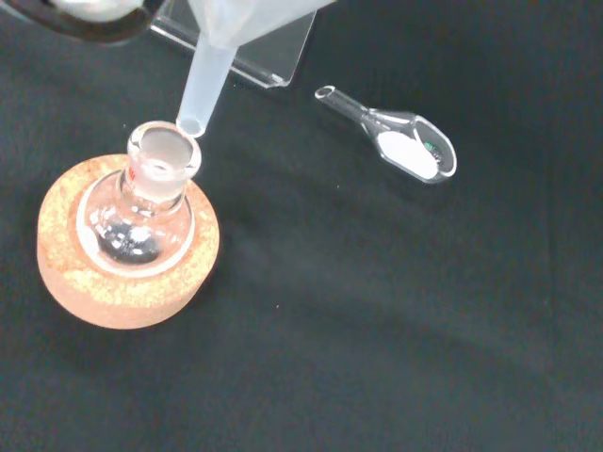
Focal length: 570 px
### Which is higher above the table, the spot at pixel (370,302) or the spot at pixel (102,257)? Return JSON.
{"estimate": "spot at pixel (102,257)"}

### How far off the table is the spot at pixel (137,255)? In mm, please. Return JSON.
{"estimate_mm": 38}

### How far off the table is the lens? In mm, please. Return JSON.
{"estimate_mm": 271}

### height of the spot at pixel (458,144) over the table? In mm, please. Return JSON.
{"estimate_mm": 0}

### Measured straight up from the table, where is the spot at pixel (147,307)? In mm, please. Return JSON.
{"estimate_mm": 29}

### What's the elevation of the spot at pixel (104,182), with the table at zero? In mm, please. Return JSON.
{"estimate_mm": 46}

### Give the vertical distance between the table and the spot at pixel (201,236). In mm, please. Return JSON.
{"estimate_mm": 31}

